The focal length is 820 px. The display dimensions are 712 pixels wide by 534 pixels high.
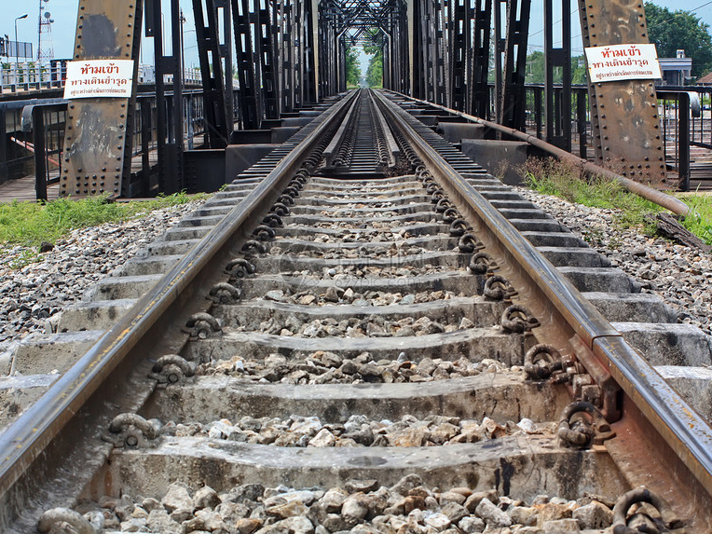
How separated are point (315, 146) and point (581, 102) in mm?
4478

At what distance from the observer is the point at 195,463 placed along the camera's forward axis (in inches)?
85.6

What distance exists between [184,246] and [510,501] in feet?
9.71

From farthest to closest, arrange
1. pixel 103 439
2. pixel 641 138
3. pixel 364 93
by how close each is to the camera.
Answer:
pixel 364 93
pixel 641 138
pixel 103 439

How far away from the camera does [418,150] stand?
935cm

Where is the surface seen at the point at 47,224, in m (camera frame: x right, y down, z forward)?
(-2.78, -0.39, 7.37)

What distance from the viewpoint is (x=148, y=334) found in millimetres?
2885

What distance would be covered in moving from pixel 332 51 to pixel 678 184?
57709 millimetres

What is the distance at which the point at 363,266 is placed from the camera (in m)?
4.35

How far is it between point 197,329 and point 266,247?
160 cm

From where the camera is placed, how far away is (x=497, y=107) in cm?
1397

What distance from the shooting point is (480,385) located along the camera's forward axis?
8.60 feet

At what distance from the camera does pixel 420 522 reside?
6.40ft

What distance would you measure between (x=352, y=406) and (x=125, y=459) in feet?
2.36

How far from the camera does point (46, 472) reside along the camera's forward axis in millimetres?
1998

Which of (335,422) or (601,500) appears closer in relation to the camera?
(601,500)

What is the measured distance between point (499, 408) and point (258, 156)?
835cm

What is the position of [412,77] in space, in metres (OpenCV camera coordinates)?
(2.66, -8.93, 38.73)

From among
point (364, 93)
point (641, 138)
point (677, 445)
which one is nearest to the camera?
point (677, 445)

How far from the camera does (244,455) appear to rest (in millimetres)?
2203

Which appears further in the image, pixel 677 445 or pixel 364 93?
pixel 364 93

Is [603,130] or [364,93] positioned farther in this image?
[364,93]

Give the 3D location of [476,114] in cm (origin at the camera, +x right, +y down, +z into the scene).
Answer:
(266, -338, 1812)
